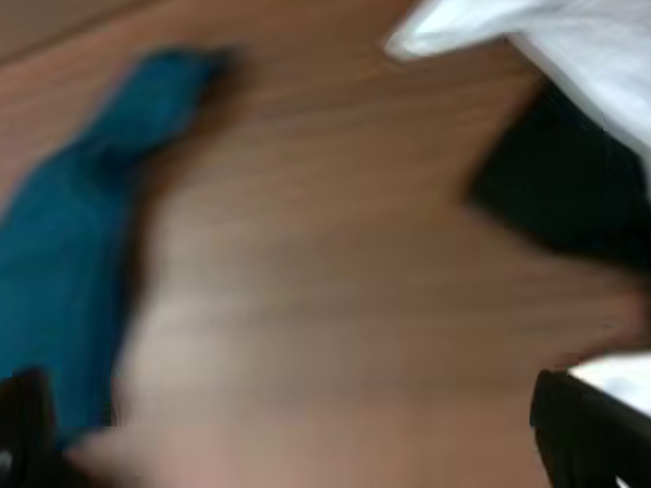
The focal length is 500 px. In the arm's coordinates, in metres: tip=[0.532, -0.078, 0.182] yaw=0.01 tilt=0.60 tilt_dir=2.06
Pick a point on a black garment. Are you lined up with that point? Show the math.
Black garment: pixel (559, 182)
Where the gripper would land if lowered straight down: (408, 305)
Error right in the image ≈ 0.075 m
Error up in the image ≈ 0.063 m
Image right, in the arm's axes = (cos(yaw), sin(yaw)) = (cos(0.01), sin(0.01)) = (1.000, 0.010)
Image up, in the arm's axes = (-sin(yaw), cos(yaw)) = (-0.010, 1.000)
Move = error right · image right + error up · image up = 0.075 · (1.000, 0.010) + 0.063 · (-0.010, 1.000) = (0.074, 0.064) m
Target = tip + move = (0.532, -0.078) + (0.074, 0.064) = (0.606, -0.014) m
Distance to move = √(0.074² + 0.064²) = 0.098 m
Lined up (within 0.02 m)? 0.098 ≥ 0.02, so no
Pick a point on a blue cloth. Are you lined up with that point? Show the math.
Blue cloth: pixel (33, 310)
Where the gripper would land if lowered straight down: (408, 305)
Error right in the image ≈ -0.253 m
Error up in the image ≈ -0.012 m
Image right, in the arm's axes = (cos(yaw), sin(yaw)) = (cos(0.01), sin(0.01)) = (1.000, 0.010)
Image up, in the arm's axes = (-sin(yaw), cos(yaw)) = (-0.010, 1.000)
Move = error right · image right + error up · image up = -0.253 · (1.000, 0.010) + (-0.012) · (-0.010, 1.000) = (-0.253, -0.015) m
Target = tip + move = (0.532, -0.078) + (-0.253, -0.015) = (0.279, -0.093) m
Distance to move = √((-0.253)² + (-0.015)²) = 0.253 m
Lined up (within 0.02 m)? 0.253 ≥ 0.02, so no
